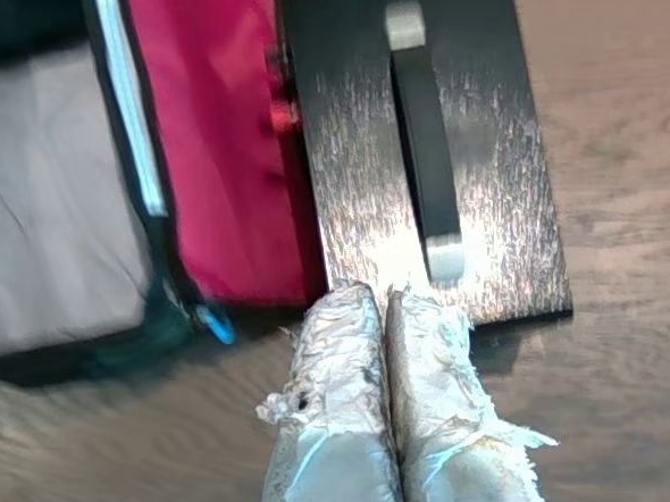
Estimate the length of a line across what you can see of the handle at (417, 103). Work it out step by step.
True size ≈ 19.3 cm
Edge pixels: (400, 3), (449, 283)
Apparent size = √((449 - 400)² + (283 - 3)²) = 284 px
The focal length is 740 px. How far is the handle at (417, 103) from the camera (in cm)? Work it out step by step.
Distance = focal length × true size / apparent size = 740 × 19.3 / 284 = 50.3 cm
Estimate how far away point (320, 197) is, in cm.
48.8
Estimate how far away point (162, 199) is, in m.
0.48
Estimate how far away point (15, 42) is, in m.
0.60
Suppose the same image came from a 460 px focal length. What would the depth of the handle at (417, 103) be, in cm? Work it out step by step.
Distance = focal length × true size / apparent size = 460 × 19.3 / 284 = 31.3 cm
